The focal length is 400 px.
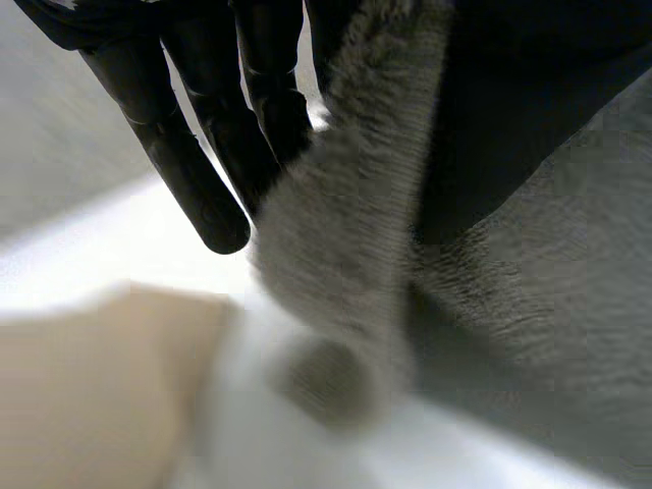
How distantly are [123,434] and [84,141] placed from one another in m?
0.492

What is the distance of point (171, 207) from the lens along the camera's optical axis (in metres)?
0.453

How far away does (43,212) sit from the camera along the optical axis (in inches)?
21.97

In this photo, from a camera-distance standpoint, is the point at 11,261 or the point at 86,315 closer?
the point at 86,315

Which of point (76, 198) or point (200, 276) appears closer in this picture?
point (200, 276)

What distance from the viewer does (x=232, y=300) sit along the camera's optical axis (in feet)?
0.840

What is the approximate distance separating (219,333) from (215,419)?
0.054 m

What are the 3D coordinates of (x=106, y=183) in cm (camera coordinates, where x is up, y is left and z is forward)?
(9.4, 32.3, 58.2)

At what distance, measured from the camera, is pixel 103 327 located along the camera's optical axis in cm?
24.8

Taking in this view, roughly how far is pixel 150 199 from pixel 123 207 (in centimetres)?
3.9

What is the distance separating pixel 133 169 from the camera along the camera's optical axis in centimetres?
59.4

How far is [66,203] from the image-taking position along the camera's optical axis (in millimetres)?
567

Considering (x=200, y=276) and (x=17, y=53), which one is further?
(x=17, y=53)

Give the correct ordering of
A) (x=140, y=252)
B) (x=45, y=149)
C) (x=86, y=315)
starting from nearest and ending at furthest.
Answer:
(x=86, y=315) → (x=140, y=252) → (x=45, y=149)

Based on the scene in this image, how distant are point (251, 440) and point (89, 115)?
1.747 ft

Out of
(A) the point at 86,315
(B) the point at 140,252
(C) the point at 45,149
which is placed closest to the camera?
(A) the point at 86,315

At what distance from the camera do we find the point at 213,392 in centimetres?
20.2

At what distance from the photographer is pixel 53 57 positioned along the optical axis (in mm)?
496

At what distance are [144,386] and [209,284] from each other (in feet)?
0.293

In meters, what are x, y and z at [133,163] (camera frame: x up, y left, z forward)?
(0.125, 0.287, 0.591)

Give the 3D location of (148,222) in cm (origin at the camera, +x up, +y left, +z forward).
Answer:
(2.8, 19.4, 43.4)

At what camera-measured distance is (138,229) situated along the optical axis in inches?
16.74

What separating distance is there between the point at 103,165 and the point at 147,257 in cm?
29.4
